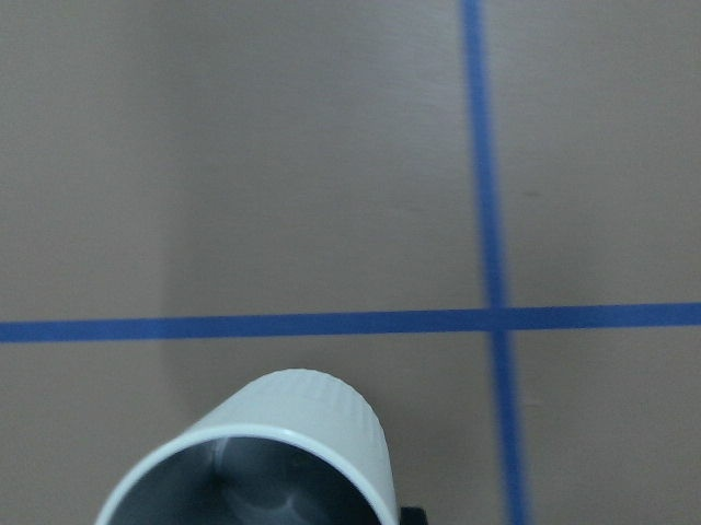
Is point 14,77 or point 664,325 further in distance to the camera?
point 14,77

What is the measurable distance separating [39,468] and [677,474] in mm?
303

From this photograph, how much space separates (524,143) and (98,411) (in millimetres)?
247

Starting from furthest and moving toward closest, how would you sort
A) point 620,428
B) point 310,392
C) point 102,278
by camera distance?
point 102,278, point 620,428, point 310,392

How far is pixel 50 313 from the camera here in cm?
25.5

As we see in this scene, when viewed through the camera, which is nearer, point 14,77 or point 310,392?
point 310,392

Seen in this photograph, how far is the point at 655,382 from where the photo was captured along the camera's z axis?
233mm

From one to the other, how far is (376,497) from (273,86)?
0.642ft

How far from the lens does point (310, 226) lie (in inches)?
9.80

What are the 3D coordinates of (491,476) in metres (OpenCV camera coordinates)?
(0.065, 0.100, 0.235)

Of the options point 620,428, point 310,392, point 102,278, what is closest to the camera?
point 310,392

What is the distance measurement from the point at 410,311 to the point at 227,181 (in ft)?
0.365

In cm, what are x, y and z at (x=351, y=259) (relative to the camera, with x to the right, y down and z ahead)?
(0.0, -0.1, 24.6)

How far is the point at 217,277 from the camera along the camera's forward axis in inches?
9.86

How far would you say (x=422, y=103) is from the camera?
25.0cm

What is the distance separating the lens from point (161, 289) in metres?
0.252

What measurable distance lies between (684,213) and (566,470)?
0.433ft

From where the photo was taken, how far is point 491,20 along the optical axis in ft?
0.821

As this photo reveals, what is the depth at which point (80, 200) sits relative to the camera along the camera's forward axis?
25.8 cm

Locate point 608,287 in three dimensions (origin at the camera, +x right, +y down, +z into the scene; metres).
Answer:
(0.120, 0.012, 0.237)

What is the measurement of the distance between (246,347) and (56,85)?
0.558 feet

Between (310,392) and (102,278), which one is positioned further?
(102,278)

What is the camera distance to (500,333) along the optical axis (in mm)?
238
